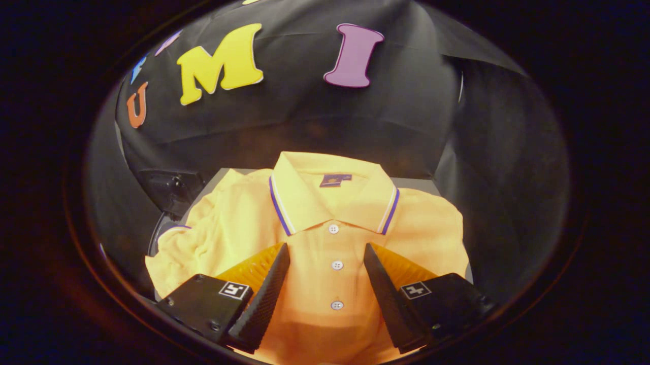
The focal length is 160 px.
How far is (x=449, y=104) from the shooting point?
0.375m

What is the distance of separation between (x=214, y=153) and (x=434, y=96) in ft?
2.843

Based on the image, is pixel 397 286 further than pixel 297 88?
No

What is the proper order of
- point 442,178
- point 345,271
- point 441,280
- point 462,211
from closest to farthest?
point 441,280
point 345,271
point 462,211
point 442,178

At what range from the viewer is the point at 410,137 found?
19.39 inches

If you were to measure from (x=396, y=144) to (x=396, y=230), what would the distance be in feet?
1.555

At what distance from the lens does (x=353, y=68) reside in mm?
361

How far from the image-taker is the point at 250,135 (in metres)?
0.520

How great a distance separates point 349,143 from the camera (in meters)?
0.568

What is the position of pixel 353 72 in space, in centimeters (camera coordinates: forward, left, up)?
(37.4, -7.2, 38.5)

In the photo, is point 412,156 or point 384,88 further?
point 412,156

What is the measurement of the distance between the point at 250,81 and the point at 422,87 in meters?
0.537

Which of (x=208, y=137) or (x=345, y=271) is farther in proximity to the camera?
(x=208, y=137)

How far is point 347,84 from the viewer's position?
0.410 metres

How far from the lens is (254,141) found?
1.781 feet

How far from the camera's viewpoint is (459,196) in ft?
1.355

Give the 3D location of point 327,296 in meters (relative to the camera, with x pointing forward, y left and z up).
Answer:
(0.093, 0.002, -0.096)

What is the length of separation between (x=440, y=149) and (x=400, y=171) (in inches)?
7.45

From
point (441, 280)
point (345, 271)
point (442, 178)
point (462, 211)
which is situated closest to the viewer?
point (441, 280)

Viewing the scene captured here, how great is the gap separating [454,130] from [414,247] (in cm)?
51.4

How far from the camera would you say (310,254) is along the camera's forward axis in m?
0.123

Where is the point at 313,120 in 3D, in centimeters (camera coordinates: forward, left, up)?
(50.4, 5.5, 24.3)

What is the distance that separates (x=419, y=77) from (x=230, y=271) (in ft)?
2.020
